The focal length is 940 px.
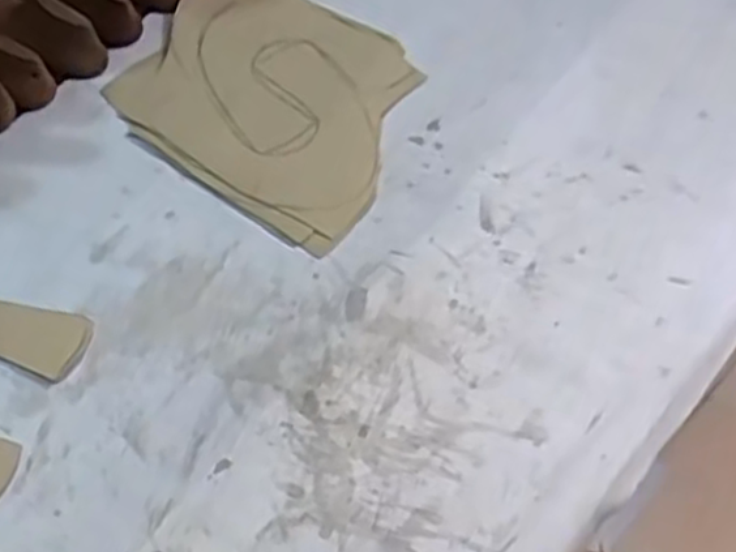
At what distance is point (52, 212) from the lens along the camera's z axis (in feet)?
2.361

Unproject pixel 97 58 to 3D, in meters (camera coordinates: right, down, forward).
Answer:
(-0.232, -0.186, 0.800)

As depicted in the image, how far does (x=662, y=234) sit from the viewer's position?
0.725 m

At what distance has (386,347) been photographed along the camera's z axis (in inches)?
25.84

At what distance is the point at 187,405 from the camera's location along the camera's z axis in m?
0.626

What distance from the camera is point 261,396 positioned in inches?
24.71

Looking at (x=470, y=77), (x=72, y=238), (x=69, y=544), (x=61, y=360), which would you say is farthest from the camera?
(x=470, y=77)

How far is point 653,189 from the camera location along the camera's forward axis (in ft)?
2.475

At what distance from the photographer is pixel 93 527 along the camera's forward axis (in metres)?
0.568

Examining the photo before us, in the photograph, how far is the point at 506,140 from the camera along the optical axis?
2.508ft

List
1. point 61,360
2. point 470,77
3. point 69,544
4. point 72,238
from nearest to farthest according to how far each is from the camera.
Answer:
1. point 69,544
2. point 61,360
3. point 72,238
4. point 470,77

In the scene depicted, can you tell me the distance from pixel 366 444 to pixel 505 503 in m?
0.094

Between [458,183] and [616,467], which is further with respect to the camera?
[458,183]

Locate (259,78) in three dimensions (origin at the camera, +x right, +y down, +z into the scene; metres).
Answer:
(-0.093, -0.166, 0.804)

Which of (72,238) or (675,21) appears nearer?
(72,238)

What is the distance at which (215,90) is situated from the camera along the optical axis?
0.793m

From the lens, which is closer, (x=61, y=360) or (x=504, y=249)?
(x=61, y=360)

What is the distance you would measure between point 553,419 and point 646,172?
0.241m

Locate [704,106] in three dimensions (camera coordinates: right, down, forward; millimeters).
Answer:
(264, -133, 798)

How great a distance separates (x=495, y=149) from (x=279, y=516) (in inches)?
13.53

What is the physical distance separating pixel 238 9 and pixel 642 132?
0.366 m

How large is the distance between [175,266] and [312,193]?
0.120 meters

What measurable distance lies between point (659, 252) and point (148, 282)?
0.372 metres
